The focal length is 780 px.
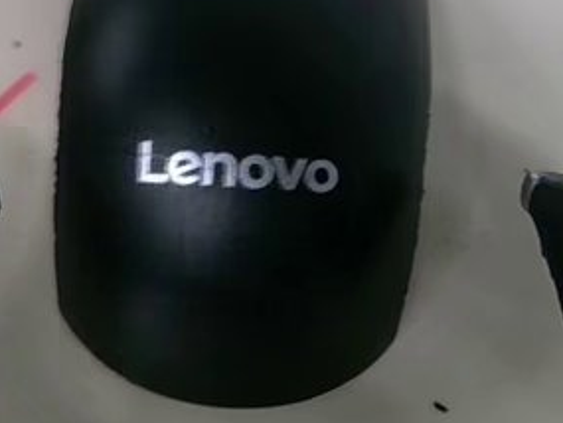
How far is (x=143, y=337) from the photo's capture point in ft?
0.349

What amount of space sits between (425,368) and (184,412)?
35 millimetres

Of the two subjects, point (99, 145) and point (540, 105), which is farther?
point (540, 105)

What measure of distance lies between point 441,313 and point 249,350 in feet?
0.102

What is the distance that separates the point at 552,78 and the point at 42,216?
0.298 feet

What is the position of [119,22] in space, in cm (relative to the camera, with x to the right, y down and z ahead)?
(-2.3, -2.7, 10.9)

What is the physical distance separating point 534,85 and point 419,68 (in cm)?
3.4

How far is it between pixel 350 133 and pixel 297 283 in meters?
0.021

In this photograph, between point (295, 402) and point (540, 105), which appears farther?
point (540, 105)

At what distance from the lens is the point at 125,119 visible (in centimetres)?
10.3

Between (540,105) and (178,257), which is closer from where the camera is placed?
(178,257)

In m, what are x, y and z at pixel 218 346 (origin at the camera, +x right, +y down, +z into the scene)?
(-0.009, 0.018, 0.106)

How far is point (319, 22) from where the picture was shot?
0.110 metres

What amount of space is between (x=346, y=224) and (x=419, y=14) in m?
0.038

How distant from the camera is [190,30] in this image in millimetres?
106

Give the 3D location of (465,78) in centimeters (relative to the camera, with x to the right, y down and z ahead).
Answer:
(3.2, -2.3, 13.9)

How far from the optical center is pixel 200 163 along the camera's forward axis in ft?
0.334

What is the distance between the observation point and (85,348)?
11.3 centimetres

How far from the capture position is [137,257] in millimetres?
104

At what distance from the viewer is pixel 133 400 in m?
0.110

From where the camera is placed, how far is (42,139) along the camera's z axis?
126 millimetres
